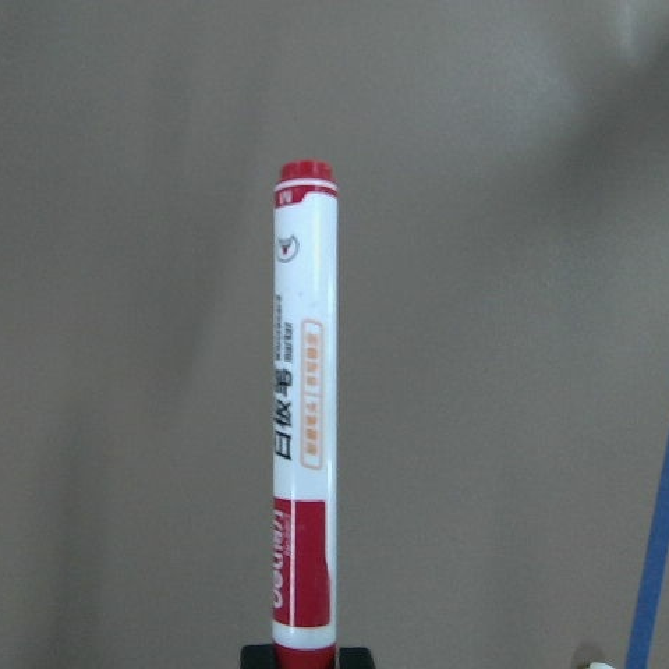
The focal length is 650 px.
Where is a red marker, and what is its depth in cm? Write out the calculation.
Position in the image: (303, 420)
Edges: (273, 415), (337, 414)
Apparent span = sqrt((337 - 273)^2 + (415 - 414)^2) = 64 px
Actual span: about 1.4 cm
Distance = focal length * actual span / apparent span = 650 * 1.4 / 64 = 14.2 cm
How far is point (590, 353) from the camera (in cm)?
29.2
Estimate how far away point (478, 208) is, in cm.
29.5
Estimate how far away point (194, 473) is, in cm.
27.5
